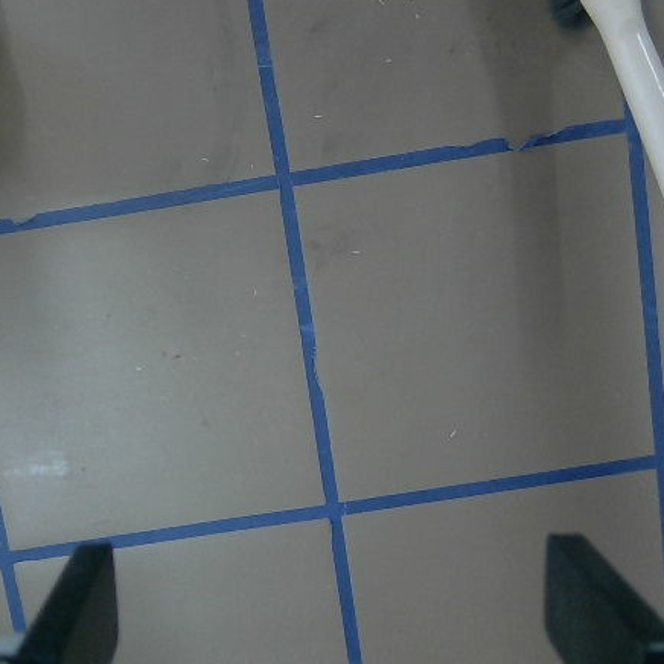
From where this photo was taken, how far away is the brush handle at 644,69? Tell me briefly.
Answer:
Somewhere near 407 millimetres.
The gripper must shift which way to line up with the brush handle at 644,69, left or right? Tell me briefly.
Answer:
Right, no doubt.
